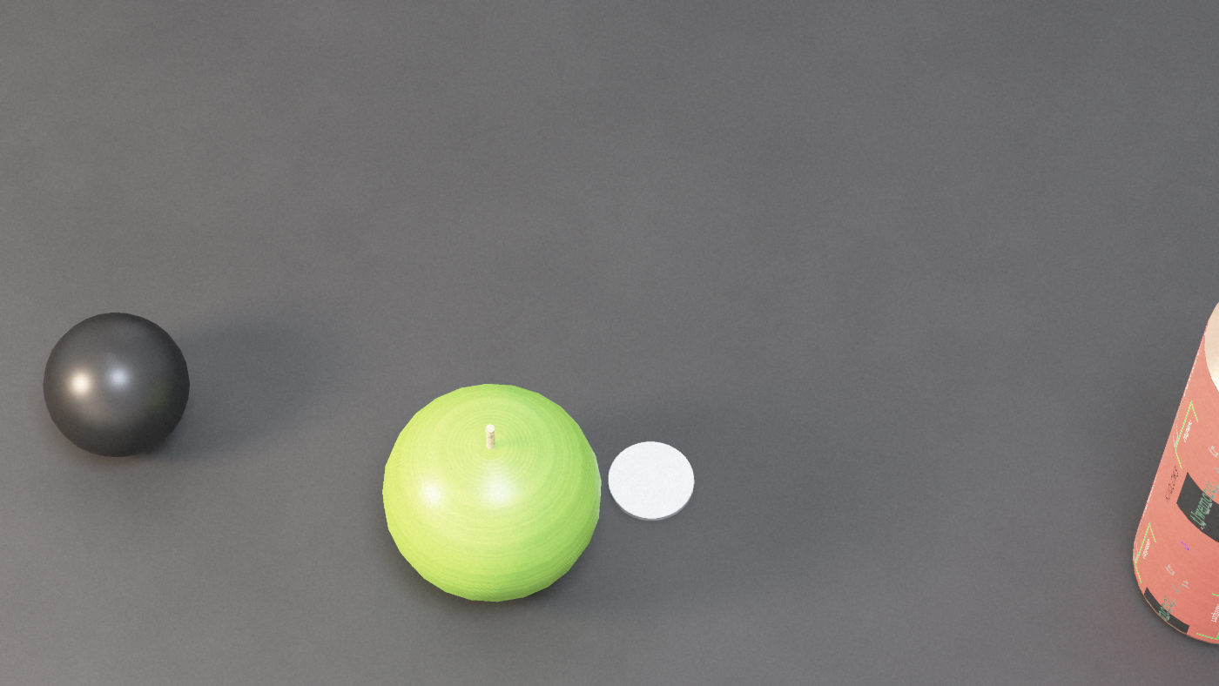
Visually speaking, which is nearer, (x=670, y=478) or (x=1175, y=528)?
(x=1175, y=528)

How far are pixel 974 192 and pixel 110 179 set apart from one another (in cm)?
27.1

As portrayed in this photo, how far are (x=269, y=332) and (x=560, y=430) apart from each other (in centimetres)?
11.9

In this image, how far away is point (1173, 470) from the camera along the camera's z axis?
93.2 centimetres

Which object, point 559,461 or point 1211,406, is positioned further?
point 559,461

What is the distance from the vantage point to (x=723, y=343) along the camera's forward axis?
1033 mm

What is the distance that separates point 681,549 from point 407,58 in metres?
0.194

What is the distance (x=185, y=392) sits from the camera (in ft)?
3.264

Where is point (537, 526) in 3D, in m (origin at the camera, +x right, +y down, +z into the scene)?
(-0.020, 0.051, 0.948)

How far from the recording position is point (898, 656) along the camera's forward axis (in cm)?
98.3

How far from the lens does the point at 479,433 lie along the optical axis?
0.951 m

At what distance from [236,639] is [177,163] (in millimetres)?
166

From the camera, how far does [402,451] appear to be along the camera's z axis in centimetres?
96.0

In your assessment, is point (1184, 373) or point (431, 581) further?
point (1184, 373)

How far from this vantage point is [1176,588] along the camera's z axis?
96.6 cm

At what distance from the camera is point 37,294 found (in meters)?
1.038

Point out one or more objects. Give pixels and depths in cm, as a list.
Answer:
- ball (116,385): 97.7 cm

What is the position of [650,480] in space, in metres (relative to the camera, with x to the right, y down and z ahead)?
(0.012, 0.041, 1.008)
